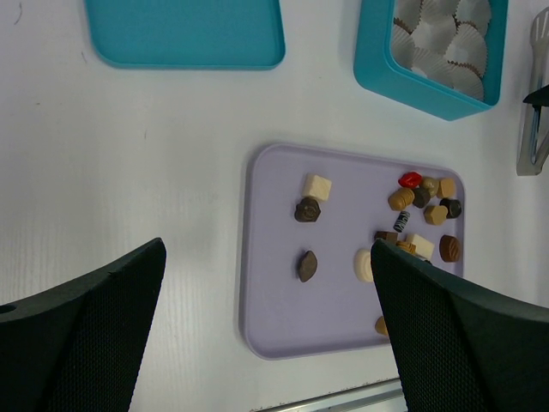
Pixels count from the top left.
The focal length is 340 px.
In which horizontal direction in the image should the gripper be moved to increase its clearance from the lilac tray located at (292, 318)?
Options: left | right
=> left
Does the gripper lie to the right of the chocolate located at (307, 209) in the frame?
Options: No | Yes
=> No
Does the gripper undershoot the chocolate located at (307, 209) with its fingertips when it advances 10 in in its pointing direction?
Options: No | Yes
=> No
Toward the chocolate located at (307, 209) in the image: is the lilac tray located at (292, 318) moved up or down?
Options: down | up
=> up
